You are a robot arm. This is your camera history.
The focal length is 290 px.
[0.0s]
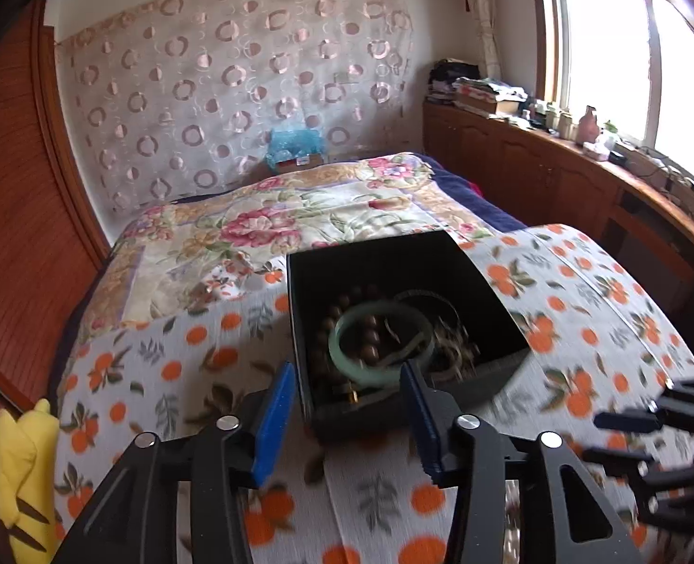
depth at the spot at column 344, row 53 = 143.2 centimetres
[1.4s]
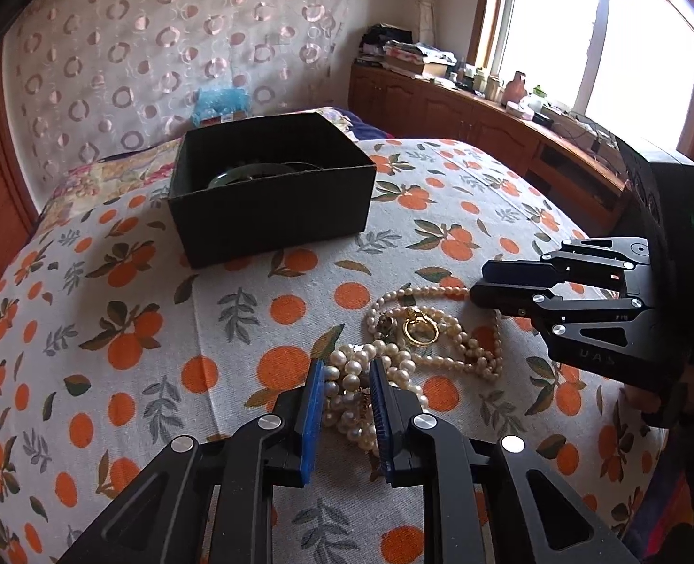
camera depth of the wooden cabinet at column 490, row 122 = 109.9 centimetres
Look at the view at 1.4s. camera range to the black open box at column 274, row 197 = 15.9 centimetres
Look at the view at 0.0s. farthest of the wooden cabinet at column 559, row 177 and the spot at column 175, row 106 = The spot at column 175, row 106
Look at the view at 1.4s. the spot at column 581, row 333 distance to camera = 10.4 centimetres
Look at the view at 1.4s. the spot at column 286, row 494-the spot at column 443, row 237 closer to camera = The spot at column 286, row 494
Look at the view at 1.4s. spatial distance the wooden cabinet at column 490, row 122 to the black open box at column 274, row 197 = 138.5 centimetres
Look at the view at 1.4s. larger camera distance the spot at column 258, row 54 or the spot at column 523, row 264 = The spot at column 258, row 54
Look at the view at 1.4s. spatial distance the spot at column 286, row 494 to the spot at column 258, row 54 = 211.4 centimetres
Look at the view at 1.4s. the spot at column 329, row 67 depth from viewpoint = 165.6 centimetres
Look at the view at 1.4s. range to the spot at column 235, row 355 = 13.9 centimetres
